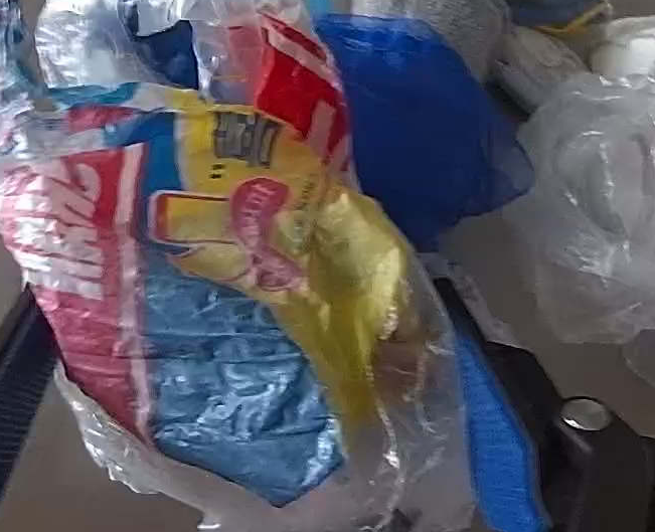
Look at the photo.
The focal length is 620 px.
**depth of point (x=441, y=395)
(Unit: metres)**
0.095

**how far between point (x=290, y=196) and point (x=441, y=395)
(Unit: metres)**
0.039

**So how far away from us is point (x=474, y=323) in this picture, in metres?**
0.098

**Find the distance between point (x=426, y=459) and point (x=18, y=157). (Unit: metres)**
0.078

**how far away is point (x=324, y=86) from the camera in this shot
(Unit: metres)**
0.095

